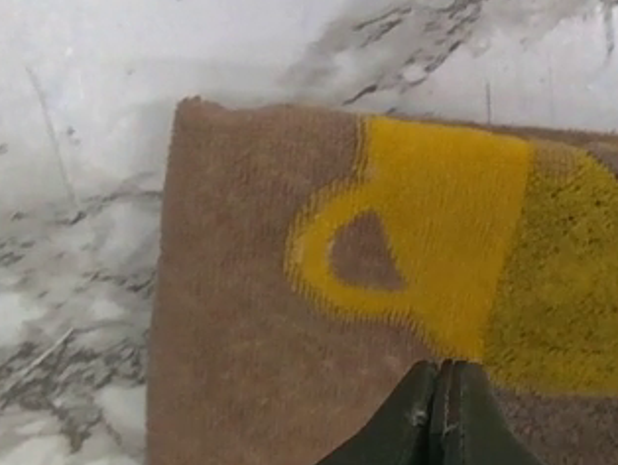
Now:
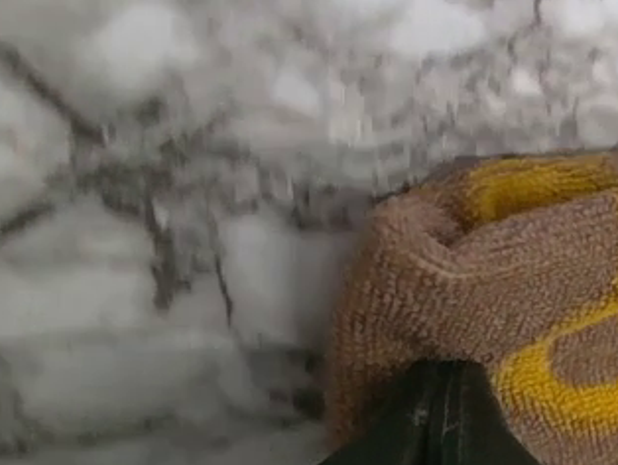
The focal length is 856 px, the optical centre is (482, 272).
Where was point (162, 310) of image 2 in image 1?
[76, 452]
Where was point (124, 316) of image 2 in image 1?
[56, 461]
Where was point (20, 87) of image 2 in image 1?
out of view
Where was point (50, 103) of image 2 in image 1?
out of view
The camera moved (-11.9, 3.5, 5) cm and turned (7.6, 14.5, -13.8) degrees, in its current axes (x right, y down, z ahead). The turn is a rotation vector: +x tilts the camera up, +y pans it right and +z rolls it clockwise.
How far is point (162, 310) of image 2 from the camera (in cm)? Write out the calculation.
Same point in image 1: (76, 452)
Lens distortion: small
Without the rotation = (76, 452) rotated by (-7.6, -14.5, 13.8) degrees = (-309, 463)
Parallax in x = -309 − 162 = -471 px
Pixels from centre = -309 − 482 = -791 px
Depth = (focal length × move right − pixels from centre × move ahead) ÷ parallax = (856 × (-11.9) − (-791) × 5) ÷ (-471) = (-10186.4 − (-3955)) ÷ (-471) = -6231.4 ÷ (-471) = 13.2 cm
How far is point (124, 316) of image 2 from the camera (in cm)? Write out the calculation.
Same point in image 1: (56, 461)
Lens distortion: small
Without the rotation = (56, 461) rotated by (-7.6, -14.5, 13.8) degrees = (-342, 469)
Parallax in x = -342 − 124 = -466 px
Pixels from centre = -342 − 482 = -824 px
Depth = (focal length × move right − pixels from centre × move ahead) ÷ parallax = (856 × (-11.9) − (-824) × 5) ÷ (-466) = (-10186.4 − (-4120)) ÷ (-466) = -6066.4 ÷ (-466) = 13.0 cm
